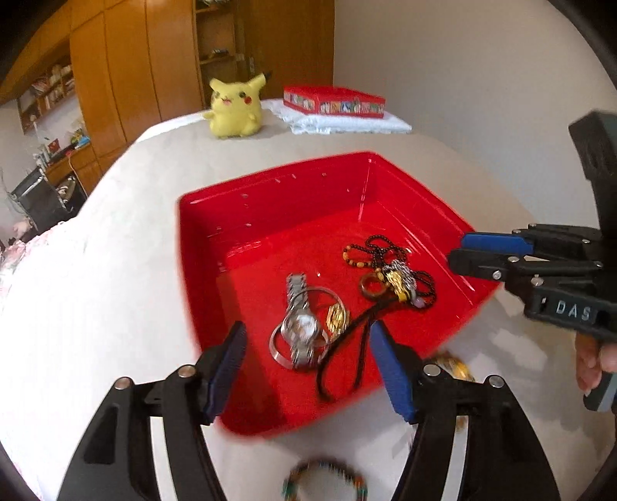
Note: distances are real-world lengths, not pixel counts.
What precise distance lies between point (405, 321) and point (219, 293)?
0.18 m

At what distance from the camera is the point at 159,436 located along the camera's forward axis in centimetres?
12.3

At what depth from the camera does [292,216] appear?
11.23 inches

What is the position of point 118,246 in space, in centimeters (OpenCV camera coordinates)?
(-27.1, -2.2, 25.7)

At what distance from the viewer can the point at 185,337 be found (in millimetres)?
184

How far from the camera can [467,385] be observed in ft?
0.21

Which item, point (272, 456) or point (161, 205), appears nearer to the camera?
point (272, 456)

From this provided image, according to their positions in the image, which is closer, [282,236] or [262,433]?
[262,433]

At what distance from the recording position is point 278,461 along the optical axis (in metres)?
0.12

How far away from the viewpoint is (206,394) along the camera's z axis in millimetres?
65

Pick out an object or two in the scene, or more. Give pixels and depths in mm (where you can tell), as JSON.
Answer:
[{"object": "beaded bracelet", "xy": [324, 482]}, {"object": "silver watch", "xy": [299, 324], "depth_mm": 185}, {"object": "red tray", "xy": [270, 193], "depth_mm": 262}, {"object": "cloth-covered table", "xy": [96, 289]}, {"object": "black cord", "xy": [363, 350]}]

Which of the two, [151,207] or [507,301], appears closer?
[507,301]

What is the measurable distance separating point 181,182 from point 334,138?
33.8 centimetres

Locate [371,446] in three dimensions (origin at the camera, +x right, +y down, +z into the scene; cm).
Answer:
(4.7, 13.6, 13.0)

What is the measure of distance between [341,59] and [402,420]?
2.66m

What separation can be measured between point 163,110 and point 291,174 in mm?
1913

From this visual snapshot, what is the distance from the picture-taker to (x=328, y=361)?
0.582ft

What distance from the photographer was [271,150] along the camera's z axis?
0.43m
